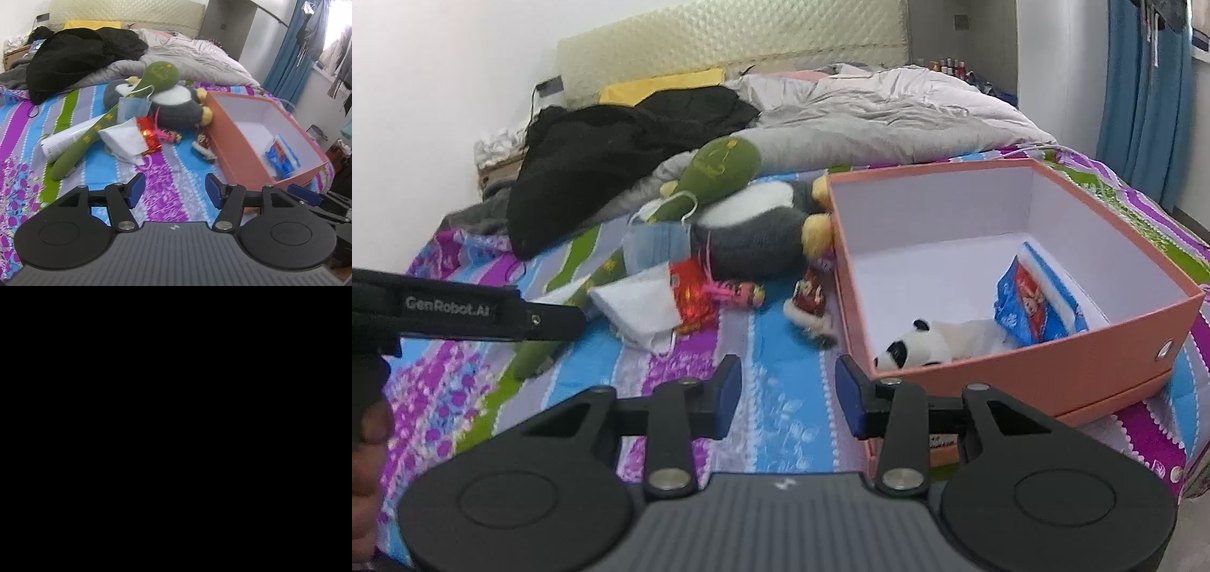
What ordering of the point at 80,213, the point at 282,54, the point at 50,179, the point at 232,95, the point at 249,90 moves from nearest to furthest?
the point at 80,213 < the point at 50,179 < the point at 232,95 < the point at 249,90 < the point at 282,54

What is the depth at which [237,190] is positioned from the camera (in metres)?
0.09

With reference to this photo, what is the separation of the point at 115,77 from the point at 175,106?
12.12 inches

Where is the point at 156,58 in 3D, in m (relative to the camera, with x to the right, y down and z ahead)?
(-0.086, -0.345, 0.651)

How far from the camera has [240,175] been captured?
33.8 cm

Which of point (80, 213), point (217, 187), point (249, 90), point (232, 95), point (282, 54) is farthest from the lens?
point (282, 54)

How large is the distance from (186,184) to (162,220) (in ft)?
0.33

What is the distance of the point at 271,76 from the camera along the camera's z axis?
2.09 meters

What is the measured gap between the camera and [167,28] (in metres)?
1.61

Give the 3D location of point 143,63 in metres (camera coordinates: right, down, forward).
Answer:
(-0.130, -0.301, 0.606)

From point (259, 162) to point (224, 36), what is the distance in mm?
2229

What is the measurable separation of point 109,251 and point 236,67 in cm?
125.5

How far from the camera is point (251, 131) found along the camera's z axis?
0.57m

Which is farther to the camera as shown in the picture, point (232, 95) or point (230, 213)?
point (232, 95)

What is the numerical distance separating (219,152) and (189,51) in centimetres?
86.0

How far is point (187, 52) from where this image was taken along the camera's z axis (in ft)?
3.12

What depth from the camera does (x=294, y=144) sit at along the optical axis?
467 millimetres

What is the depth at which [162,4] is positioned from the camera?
1.39 meters

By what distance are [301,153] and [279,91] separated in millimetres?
2043

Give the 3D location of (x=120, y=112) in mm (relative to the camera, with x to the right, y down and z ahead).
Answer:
(-128, -60, 366)

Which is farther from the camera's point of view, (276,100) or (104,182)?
(276,100)

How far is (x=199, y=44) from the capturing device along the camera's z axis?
3.786 feet

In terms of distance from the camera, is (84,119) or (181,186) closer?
(181,186)
